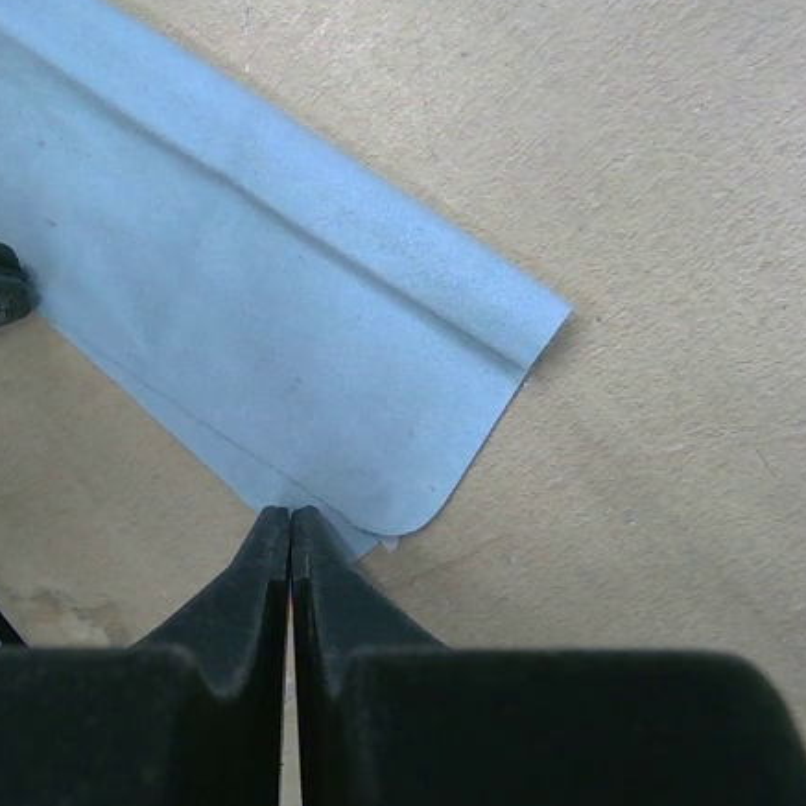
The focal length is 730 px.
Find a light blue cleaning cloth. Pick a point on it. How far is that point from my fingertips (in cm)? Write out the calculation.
Where the fingertips would meet: pixel (290, 522), depth ~ 15.0 cm
Light blue cleaning cloth: pixel (331, 343), depth ~ 14.3 cm
Ahead = object depth - fingertip depth = 14.3 - 15.0 = -0.7 cm
Right of the fingertips ~ 0.8 cm
Down from the fingertips ~ -3.6 cm
Straight-line distance = sqrt(ahead**2 + right**2 + down**2) = sqrt((-0.7)**2 + 0.8**2 + (-3.6)**2) = 3.8 cm
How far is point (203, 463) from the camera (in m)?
0.159
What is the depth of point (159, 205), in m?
0.150
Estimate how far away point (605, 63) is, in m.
0.118
